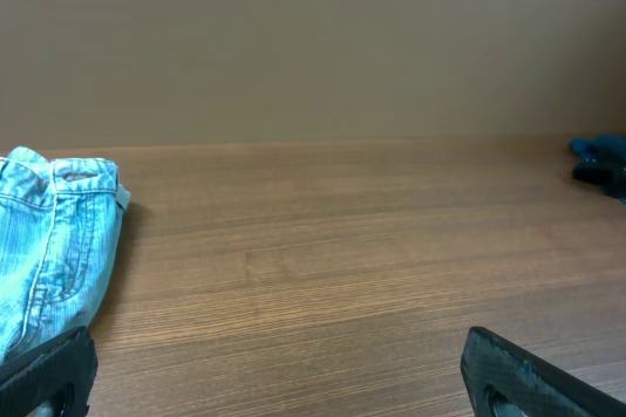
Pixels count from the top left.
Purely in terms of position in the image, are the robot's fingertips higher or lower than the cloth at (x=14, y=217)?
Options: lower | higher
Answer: lower
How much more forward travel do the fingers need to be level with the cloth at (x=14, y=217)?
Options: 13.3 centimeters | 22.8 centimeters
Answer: 22.8 centimeters
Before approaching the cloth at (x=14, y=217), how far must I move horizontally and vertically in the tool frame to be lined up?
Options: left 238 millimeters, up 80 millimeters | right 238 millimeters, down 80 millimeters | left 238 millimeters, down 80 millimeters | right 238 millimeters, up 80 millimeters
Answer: left 238 millimeters, down 80 millimeters
